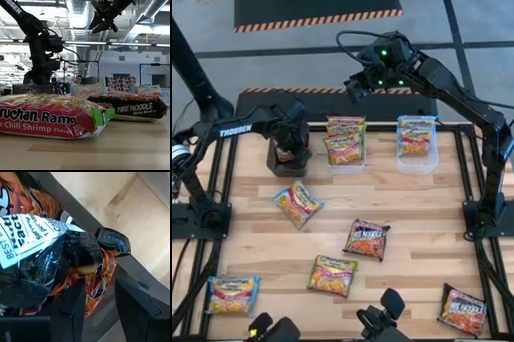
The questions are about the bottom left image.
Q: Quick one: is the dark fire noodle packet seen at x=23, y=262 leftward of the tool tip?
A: yes
